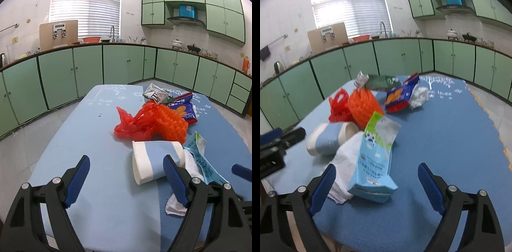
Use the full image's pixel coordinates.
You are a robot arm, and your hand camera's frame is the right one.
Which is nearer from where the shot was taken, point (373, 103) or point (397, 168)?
point (397, 168)

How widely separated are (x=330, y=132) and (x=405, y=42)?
203.0cm

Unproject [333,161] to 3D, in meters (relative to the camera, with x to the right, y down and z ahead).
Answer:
(-0.072, 0.047, 0.146)

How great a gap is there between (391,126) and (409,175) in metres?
0.074

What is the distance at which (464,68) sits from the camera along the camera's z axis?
5.389 ft

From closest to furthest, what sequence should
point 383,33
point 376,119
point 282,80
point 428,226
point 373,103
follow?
point 428,226 → point 376,119 → point 373,103 → point 282,80 → point 383,33

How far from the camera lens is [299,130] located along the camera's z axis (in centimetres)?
12.1

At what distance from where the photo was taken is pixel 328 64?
121.7 cm

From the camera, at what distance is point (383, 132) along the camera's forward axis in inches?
6.76

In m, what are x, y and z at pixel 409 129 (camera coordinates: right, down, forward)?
(0.045, 0.007, 0.220)

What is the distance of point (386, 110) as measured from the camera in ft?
0.933

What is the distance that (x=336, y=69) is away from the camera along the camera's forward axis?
130.8 cm

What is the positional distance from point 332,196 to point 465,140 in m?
0.229

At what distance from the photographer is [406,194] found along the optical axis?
128 millimetres

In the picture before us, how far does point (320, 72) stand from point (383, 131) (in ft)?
4.850

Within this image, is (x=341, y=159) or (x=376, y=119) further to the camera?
(x=376, y=119)

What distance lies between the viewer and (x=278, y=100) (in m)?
1.010

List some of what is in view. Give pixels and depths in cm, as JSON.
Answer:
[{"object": "crumpled tissue", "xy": [419, 96], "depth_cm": 26.2}, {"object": "white plastic bag", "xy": [346, 161], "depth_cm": 14.1}, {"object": "dark blue snack wrapper", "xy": [400, 95], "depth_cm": 25.2}, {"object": "light blue packet", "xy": [375, 155], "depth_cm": 14.4}]
